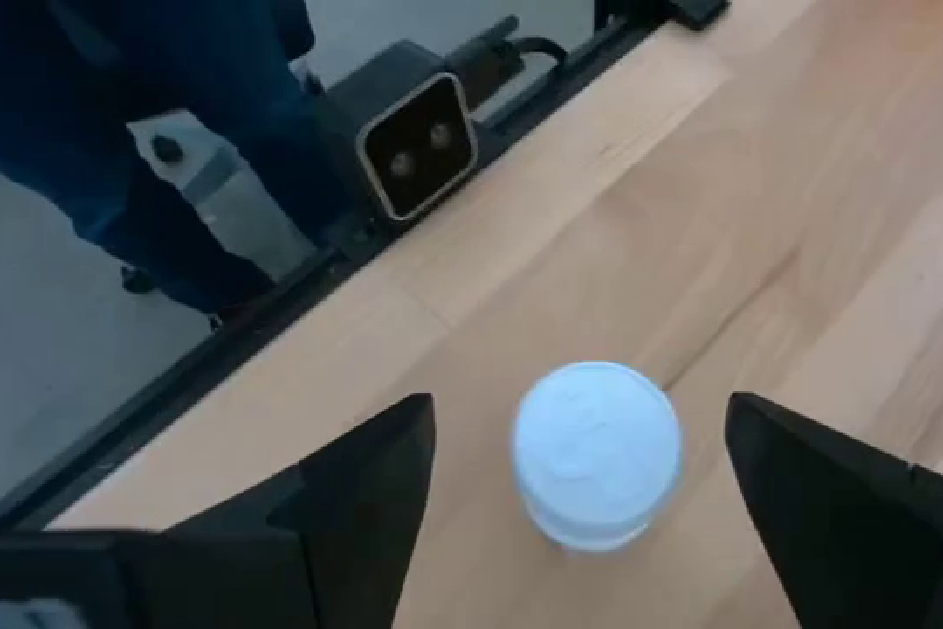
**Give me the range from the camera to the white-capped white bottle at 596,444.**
4.2 inches

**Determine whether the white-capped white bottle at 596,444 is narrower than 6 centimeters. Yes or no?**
Yes

